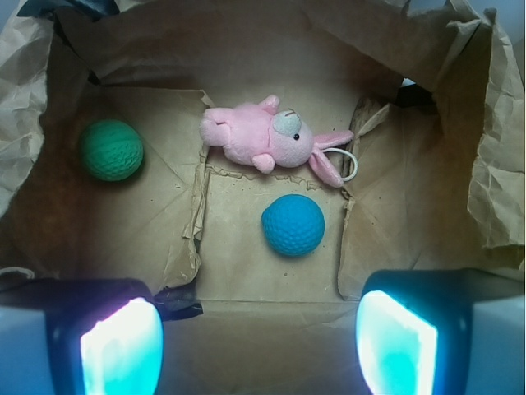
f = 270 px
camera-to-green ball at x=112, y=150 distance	0.170 m.
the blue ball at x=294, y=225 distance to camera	0.174 m.
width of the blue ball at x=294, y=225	0.042 m.
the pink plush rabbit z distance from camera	0.180 m.
